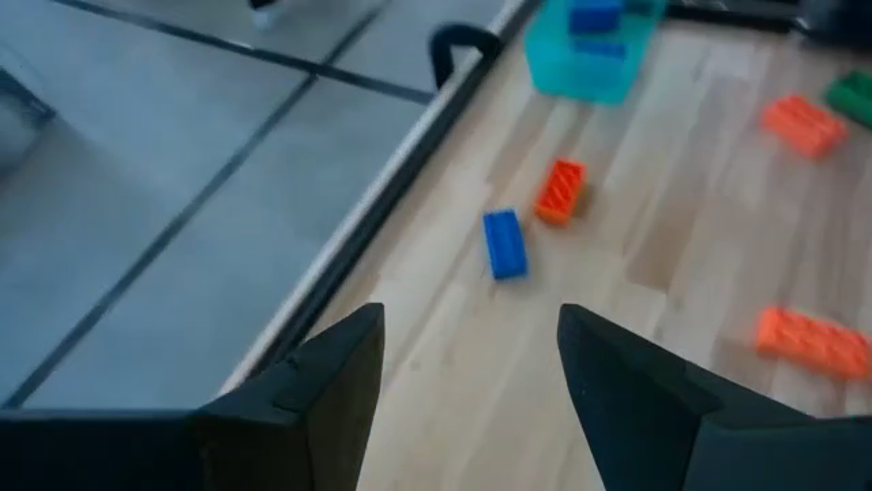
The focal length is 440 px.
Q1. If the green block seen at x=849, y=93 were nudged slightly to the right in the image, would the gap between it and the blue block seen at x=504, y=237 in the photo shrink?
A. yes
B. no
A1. B. no

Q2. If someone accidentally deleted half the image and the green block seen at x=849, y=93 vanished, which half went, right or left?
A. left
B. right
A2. B. right

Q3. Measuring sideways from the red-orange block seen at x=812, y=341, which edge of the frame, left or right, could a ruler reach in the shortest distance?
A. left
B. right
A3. B. right

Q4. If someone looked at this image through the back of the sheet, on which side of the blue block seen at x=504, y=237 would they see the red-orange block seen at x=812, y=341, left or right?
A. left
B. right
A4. A. left

